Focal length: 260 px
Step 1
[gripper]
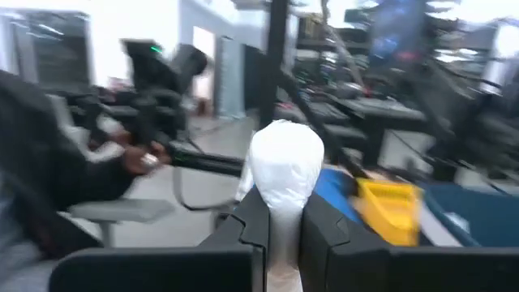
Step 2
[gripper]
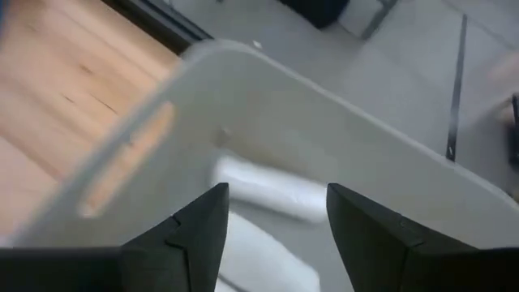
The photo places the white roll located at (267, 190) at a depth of 0.18m.
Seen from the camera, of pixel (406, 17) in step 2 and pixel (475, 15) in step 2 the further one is pixel (475, 15) in step 2.
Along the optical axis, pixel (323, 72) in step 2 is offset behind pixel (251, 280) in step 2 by 1.61m.
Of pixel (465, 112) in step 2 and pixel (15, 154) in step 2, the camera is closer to pixel (15, 154) in step 2.
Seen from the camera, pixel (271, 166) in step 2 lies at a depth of 0.19m.
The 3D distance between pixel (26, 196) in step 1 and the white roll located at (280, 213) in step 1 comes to 0.58m.
